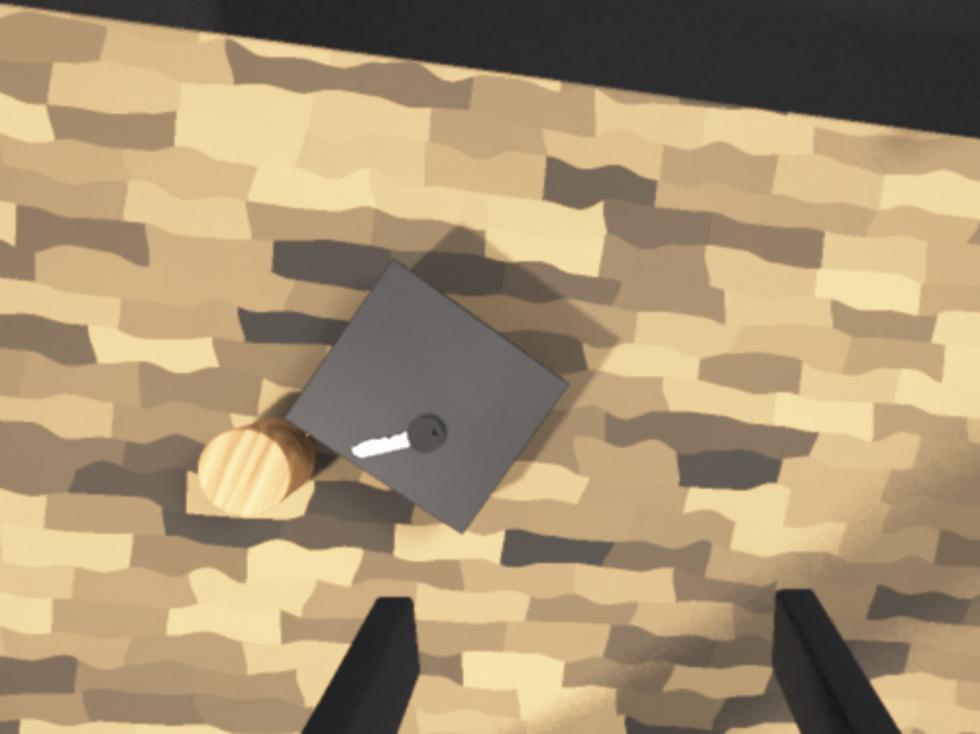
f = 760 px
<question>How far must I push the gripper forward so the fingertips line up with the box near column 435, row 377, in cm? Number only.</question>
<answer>28.5</answer>
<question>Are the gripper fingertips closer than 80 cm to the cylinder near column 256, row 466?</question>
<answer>Yep.</answer>
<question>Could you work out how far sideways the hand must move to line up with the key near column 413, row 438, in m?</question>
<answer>left: 0.093</answer>
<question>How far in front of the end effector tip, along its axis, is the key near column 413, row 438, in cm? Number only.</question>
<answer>27.6</answer>
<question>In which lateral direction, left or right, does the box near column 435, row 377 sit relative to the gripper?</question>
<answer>left</answer>
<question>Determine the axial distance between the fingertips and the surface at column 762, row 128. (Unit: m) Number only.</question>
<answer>0.392</answer>
